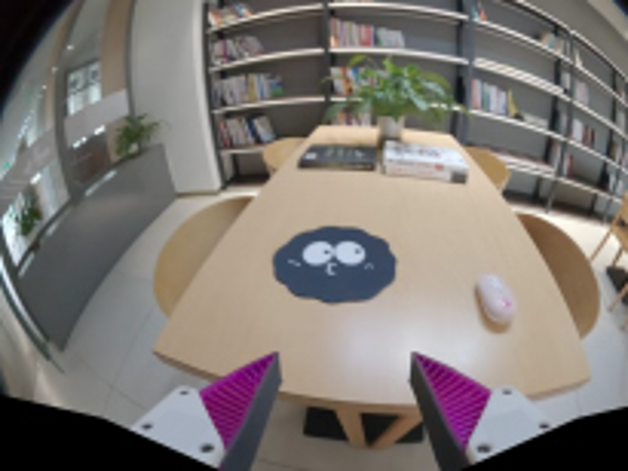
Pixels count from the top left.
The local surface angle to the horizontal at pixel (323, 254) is 1°.
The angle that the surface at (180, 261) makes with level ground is 57°.
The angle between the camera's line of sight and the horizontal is 35°.
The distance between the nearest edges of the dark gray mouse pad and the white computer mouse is 0.138 m.
